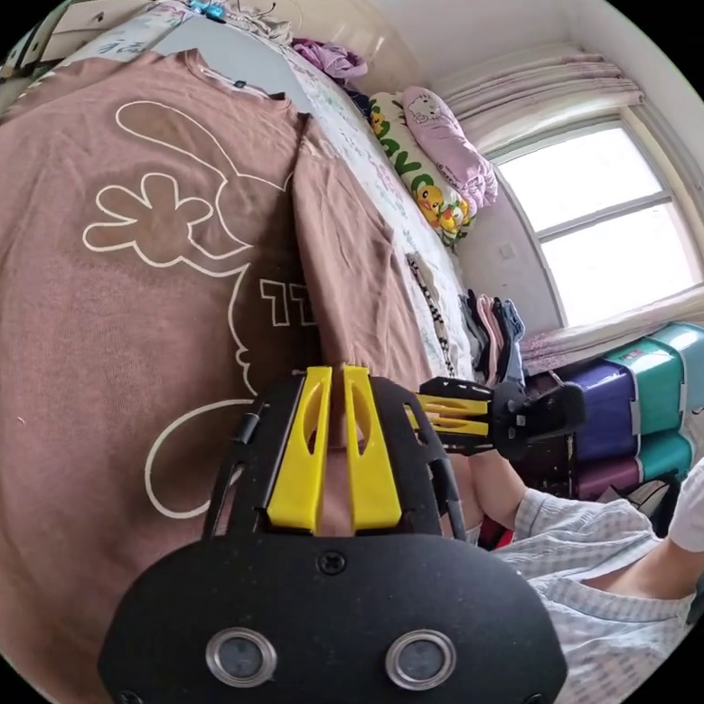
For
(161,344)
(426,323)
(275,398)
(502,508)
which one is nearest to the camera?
(275,398)

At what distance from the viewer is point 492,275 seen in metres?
1.412

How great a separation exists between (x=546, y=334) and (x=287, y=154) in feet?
4.859

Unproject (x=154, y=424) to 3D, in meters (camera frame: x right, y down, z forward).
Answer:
(-0.103, 0.037, 0.104)

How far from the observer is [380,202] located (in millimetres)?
537

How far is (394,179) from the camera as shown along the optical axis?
2.850 feet

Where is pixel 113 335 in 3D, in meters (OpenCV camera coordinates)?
(-0.127, -0.010, 0.098)

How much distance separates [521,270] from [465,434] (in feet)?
5.209

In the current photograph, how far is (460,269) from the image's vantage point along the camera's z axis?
1.443m

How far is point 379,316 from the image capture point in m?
0.317

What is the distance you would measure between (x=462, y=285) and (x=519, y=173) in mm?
1143

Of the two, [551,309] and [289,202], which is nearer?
[289,202]

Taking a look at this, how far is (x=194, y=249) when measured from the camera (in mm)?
152

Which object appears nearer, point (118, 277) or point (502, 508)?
point (118, 277)

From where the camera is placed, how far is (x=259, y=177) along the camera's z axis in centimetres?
22.9

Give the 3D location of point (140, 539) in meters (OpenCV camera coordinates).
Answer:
(-0.103, 0.091, 0.075)

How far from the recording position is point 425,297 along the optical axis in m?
0.572

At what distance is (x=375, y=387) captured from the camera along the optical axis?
4.21 inches

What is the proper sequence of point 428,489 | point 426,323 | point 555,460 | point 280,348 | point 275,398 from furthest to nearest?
point 555,460 → point 426,323 → point 280,348 → point 275,398 → point 428,489

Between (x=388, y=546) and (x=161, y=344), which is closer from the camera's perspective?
(x=388, y=546)

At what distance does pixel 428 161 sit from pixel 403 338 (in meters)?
1.100

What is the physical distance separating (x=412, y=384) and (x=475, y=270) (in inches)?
55.96

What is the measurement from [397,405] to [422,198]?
120.5cm
